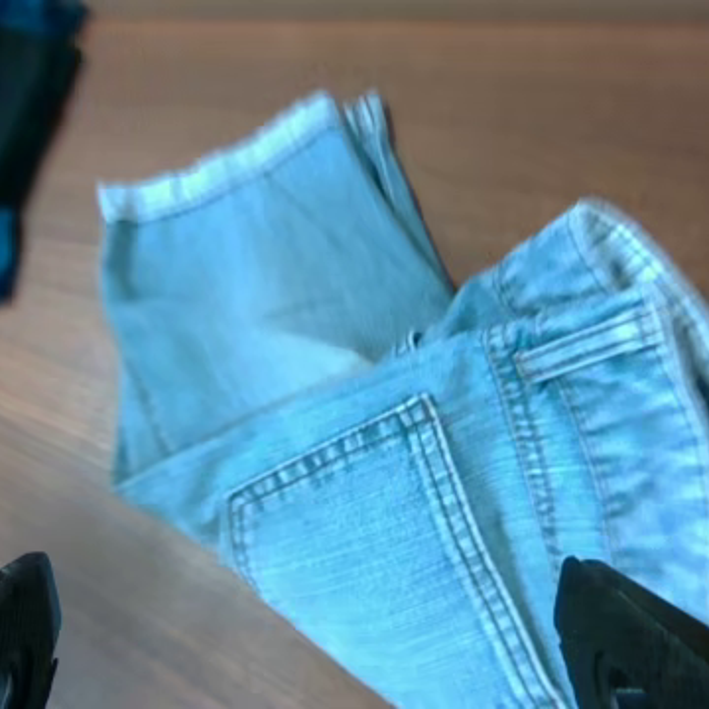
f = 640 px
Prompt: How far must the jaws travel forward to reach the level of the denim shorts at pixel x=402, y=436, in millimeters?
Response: approx. 155 millimetres

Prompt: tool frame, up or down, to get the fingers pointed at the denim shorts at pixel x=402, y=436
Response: down

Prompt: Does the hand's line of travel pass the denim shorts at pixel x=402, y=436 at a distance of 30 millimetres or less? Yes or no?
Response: no

